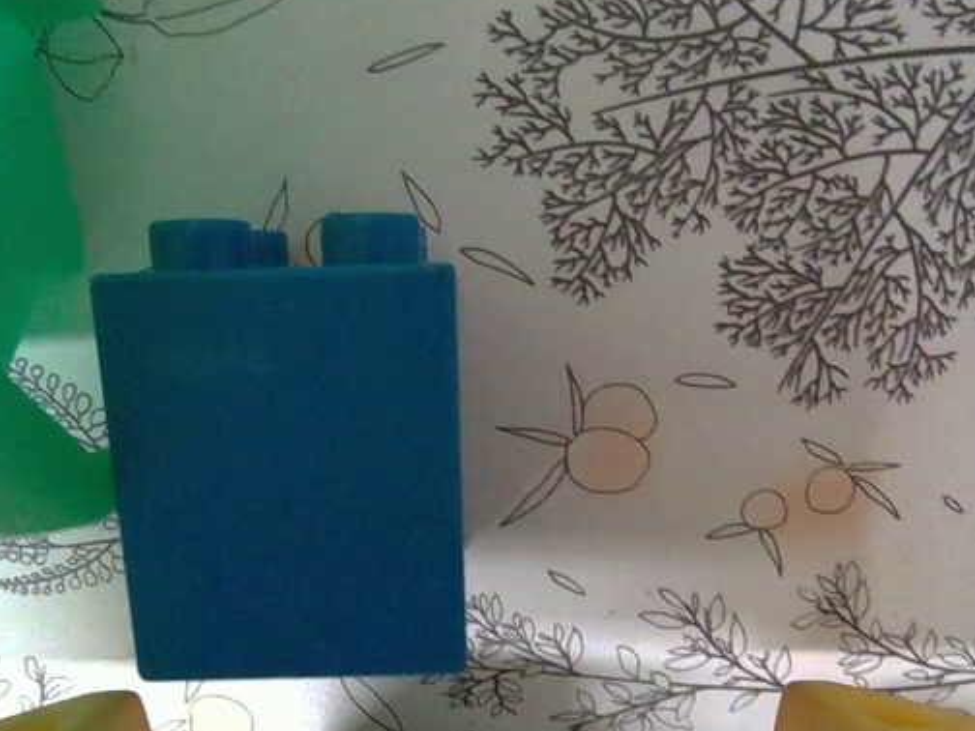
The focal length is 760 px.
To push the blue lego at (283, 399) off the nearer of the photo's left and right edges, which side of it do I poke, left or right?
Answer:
right
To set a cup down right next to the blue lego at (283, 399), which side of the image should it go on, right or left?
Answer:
left
